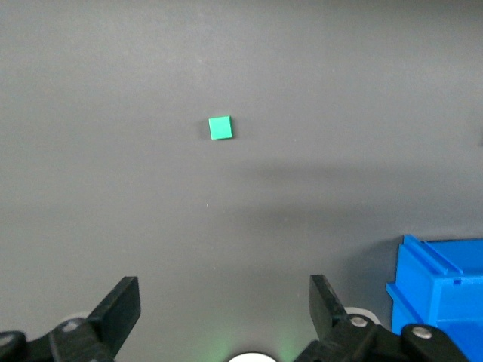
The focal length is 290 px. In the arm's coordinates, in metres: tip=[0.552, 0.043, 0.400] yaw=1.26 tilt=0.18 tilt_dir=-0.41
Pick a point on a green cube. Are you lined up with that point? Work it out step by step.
Green cube: at (220, 124)
Going straight down, the gripper lands at: (241, 160)
Offset right in the image ≈ -0.034 m
Offset up in the image ≈ 0.071 m
Image right, in the arm's axes = (cos(yaw), sin(yaw)) = (cos(1.26), sin(1.26)) = (0.306, 0.952)
Image up, in the arm's axes = (-sin(yaw), cos(yaw)) = (-0.952, 0.306)
Move = offset right × image right + offset up × image up = -0.034 × (0.306, 0.952) + 0.071 × (-0.952, 0.306) = (-0.078, -0.011) m
Target = tip + move = (0.552, 0.043) + (-0.078, -0.011) = (0.474, 0.032) m
Distance to move = √((-0.078)² + (-0.011)²) = 0.079 m
Lined up (within 0.02 m)? 0.079 ≥ 0.02, so no
